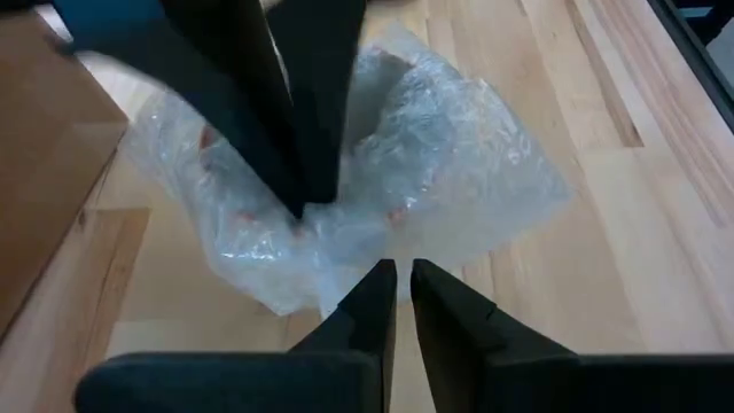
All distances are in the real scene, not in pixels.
### how far apart the spot at (695, 173) and the spot at (660, 310)
Roughly is fine.
Best guess: 101 mm.

### Distance of the spot at (593, 309) from camera < 82 mm? Reply YES or NO.
NO

### Distance from the spot at (184, 241) to the spot at (557, 36)? Roughly is fine.
Roughly 324 mm in a straight line.

